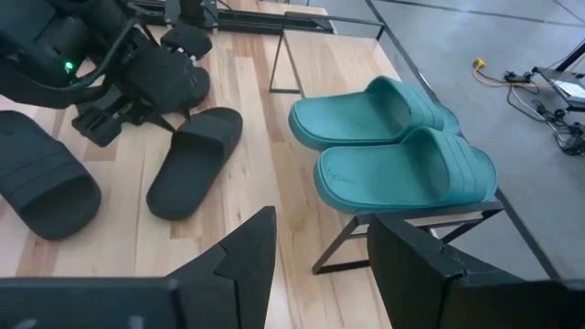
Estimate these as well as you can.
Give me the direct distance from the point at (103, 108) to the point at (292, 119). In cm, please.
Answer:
I get 22.0 cm.
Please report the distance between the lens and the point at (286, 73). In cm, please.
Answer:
71.5 cm, roughly.
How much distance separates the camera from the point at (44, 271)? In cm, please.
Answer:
It's 37.0 cm away.
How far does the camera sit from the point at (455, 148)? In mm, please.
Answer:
The camera is 356 mm from the point at (455, 148).
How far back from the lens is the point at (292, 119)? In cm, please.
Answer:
Close to 37.8 cm.
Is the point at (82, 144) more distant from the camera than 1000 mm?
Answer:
Nope.
